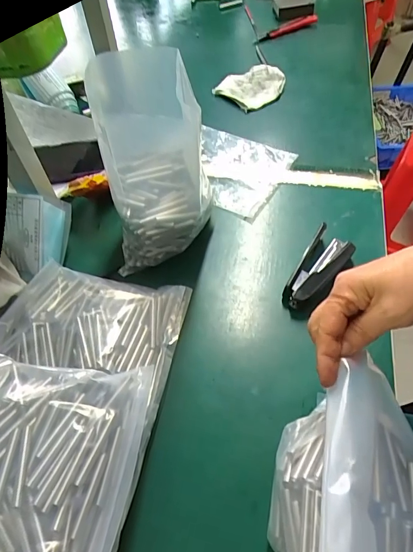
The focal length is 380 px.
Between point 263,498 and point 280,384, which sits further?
point 280,384

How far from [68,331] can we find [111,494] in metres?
0.160

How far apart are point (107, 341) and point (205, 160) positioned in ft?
1.147

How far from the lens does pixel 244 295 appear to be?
1.535ft

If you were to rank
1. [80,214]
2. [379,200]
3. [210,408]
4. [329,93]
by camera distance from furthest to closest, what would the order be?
[329,93] → [80,214] → [379,200] → [210,408]

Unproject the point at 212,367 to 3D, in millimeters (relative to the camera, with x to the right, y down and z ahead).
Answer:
(7, 101, 420)

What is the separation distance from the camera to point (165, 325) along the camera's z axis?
0.429m

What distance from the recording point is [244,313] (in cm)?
45.6

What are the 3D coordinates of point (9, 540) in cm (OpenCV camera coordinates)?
(-13.9, 18.7, 26.8)

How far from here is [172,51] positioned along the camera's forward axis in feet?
1.240

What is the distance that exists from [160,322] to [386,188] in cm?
97.5

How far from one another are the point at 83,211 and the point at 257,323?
33.5 cm

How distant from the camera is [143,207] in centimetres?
42.8

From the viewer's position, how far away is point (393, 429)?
29.3cm

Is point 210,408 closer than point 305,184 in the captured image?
Yes

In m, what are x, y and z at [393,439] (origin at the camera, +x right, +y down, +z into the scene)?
(0.143, 0.125, 0.290)

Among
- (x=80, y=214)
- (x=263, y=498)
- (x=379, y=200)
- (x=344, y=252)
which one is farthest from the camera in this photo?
(x=80, y=214)

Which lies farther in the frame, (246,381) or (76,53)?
(76,53)

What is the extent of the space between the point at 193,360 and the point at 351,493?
0.219 m

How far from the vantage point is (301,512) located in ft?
0.897

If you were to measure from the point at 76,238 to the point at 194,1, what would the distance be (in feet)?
2.551

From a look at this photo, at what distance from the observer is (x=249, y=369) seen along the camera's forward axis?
0.421 meters

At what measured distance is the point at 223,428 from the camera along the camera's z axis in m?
0.385
